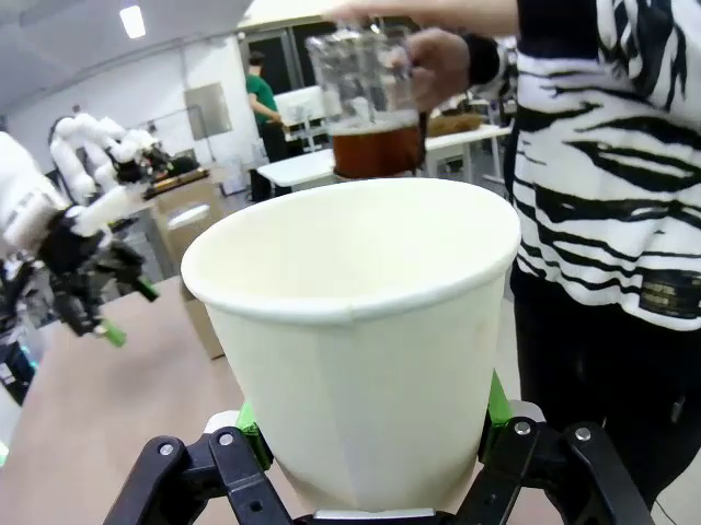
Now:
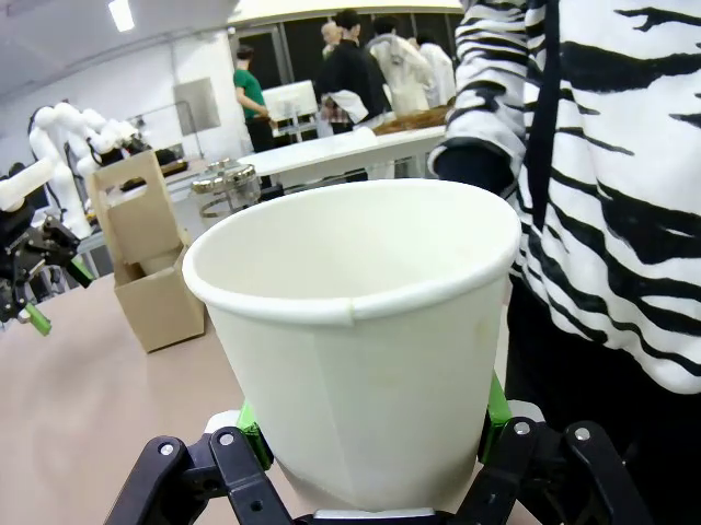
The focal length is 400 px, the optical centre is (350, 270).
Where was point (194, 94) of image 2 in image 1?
[205, 99]
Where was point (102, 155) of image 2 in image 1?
[121, 164]
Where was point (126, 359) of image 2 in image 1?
[191, 365]
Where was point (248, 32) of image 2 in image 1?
[257, 36]
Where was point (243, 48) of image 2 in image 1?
[255, 54]
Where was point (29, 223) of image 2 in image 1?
[97, 245]
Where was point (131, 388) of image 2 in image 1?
[203, 391]
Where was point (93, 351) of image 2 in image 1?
[155, 359]
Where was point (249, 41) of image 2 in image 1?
[259, 46]
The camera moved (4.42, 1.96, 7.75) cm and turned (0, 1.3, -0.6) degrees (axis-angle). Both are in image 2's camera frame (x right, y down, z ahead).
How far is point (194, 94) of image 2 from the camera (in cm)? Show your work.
Same point in image 1: (205, 99)
Lens distortion: too large to triangulate
Depth ≈ 545.7 cm
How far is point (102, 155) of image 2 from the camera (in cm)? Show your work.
Same point in image 1: (121, 164)
Lens distortion: too large to triangulate
Depth ≈ 182.2 cm
